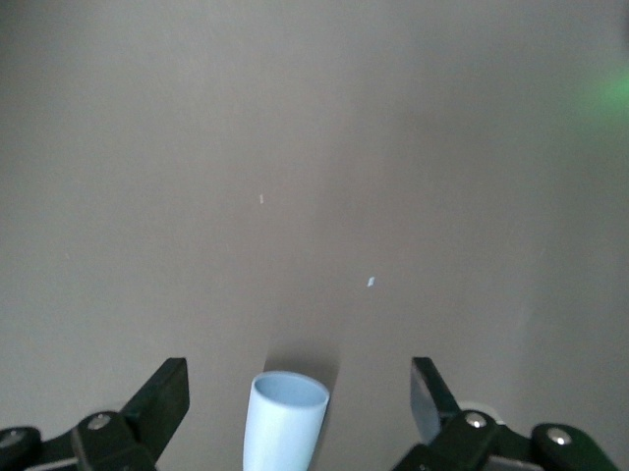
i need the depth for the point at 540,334 roughly 0.468 m
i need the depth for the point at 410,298 roughly 0.447 m
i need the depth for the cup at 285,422 roughly 0.340 m
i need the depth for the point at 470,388 roughly 0.451 m
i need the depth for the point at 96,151 roughly 0.402 m
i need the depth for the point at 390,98 roughly 0.458 m
